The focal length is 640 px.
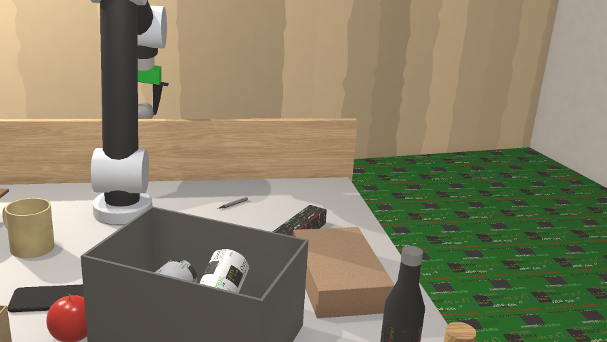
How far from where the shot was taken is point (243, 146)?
1.70 meters

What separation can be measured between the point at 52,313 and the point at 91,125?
689 millimetres

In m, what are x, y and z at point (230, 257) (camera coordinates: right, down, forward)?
(-0.117, 0.138, 1.017)

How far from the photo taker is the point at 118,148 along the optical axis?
140.9 cm

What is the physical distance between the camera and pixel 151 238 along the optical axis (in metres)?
1.16

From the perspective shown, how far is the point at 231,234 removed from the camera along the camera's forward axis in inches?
43.40

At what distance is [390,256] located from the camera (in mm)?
1375

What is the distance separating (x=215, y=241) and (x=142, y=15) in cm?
63.9

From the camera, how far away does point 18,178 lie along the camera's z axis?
5.287 feet

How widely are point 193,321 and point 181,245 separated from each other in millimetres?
234

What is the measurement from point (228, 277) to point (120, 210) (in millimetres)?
529

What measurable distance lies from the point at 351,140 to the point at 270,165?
0.23 m

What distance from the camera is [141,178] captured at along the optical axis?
1.42 metres

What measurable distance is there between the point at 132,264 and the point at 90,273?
0.14 metres

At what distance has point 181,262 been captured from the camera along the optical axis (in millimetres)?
1078

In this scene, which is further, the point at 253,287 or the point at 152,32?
the point at 152,32

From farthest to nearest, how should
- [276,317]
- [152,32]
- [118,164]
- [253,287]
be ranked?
[152,32], [118,164], [253,287], [276,317]

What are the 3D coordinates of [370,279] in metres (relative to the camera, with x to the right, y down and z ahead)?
(0.124, 0.199, 1.171)

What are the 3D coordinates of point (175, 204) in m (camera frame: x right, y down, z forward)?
(-0.315, 0.082, 1.558)

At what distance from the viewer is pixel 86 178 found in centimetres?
164.6

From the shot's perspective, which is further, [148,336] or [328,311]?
[328,311]

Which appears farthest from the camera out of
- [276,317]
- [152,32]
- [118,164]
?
[152,32]
